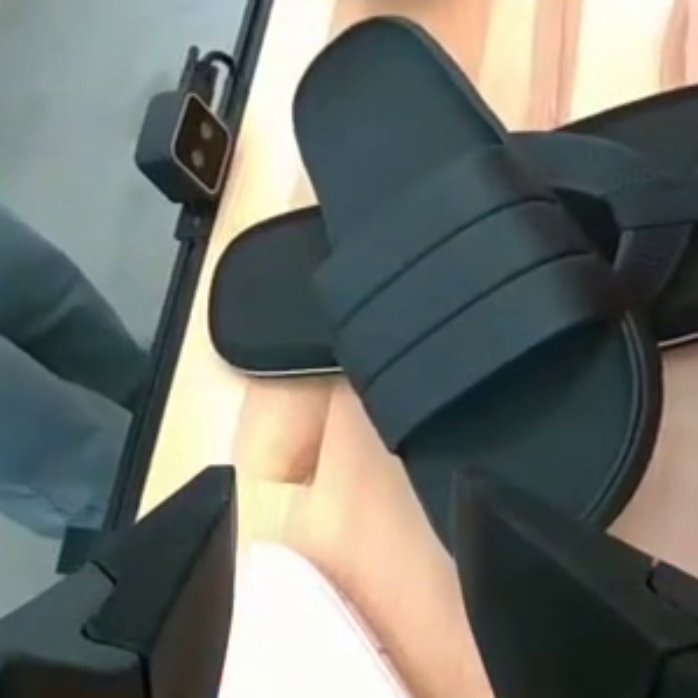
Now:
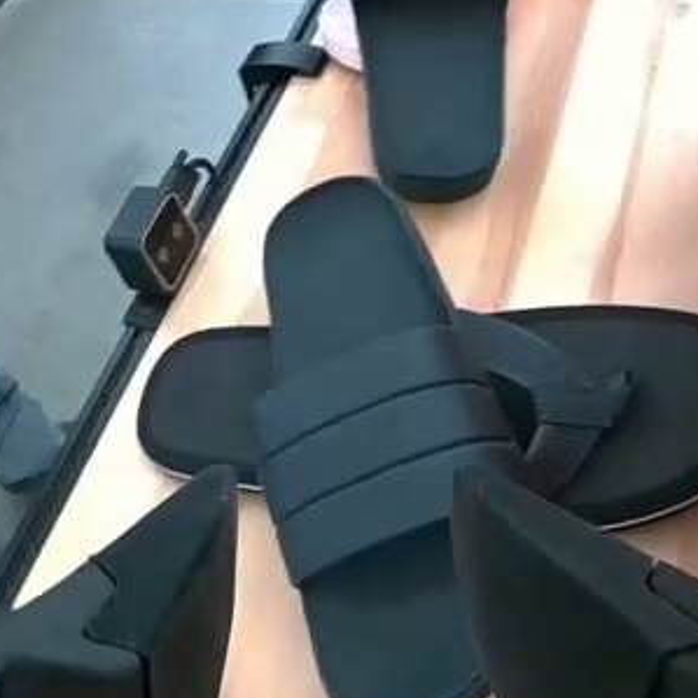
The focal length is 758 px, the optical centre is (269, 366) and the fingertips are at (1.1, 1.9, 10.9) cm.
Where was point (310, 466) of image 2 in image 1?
[382, 327]
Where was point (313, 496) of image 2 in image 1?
[393, 355]
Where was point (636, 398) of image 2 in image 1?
out of view
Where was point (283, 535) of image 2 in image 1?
[369, 404]
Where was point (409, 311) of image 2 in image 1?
[457, 143]
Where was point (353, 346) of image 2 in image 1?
[405, 196]
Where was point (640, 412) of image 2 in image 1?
out of view
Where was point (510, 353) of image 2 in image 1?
[576, 165]
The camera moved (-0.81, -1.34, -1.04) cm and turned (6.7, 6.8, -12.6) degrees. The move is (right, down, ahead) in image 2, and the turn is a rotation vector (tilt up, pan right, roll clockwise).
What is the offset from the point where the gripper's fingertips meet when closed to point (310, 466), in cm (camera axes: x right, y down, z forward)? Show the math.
In image 1: (382, 327)
Lens distortion: small
Corrected for the turn = (382, 327) rotated by (-6.7, -6.8, 12.6) degrees = (288, 431)
Parallax in y = 431 - 466 = -35 px
Pixels from centre = 431 - 366 = 65 px
Depth = (focal length · move down - pixels from centre · move ahead) / parallax = (758 · (-1.34) - 65 · (-1.04)) / (-35) = (-1015.72 - (-67.6)) / (-35) = -948.12 / (-35) = 27.1 cm
Right of the camera = (x - centre x) · depth / focal length = (310 - 269) · 27.1 / 758 = 1.5 cm
Down from the camera = (y - centre y) · depth / focal length = (466 - 366) · 27.1 / 758 = 3.6 cm
From the fingertips = (right, down, depth) - fingertips = (1.5, 3.6, 27.1) - (1.1, 1.9, 10.9) = (0.4, 1.7, 16.2) cm
Would closing now pinch that exact spot? no
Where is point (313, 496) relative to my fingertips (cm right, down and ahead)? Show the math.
In image 1: (393, 355)
Lens distortion: small
Corrected for the turn = (393, 355) rotated by (-6.7, -6.8, 12.6) degrees = (293, 460)
Parallax in y = 460 - 496 = -36 px
Pixels from centre = 460 - 366 = 94 px
Depth = (focal length · move down - pixels from centre · move ahead) / parallax = (758 · (-1.34) - 94 · (-1.04)) / (-36) = (-1015.72 - (-97.76)) / (-36) = -917.96 / (-36) = 25.5 cm
Right of the camera = (x - centre x) · depth / focal length = (313 - 269) · 25.5 / 758 = 1.5 cm
Down from the camera = (y - centre y) · depth / focal length = (496 - 366) · 25.5 / 758 = 4.4 cm
From the fingertips = (right, down, depth) - fingertips = (1.5, 4.4, 25.5) - (1.1, 1.9, 10.9) = (0.4, 2.5, 14.6) cm
Would closing now pinch that exact spot? no
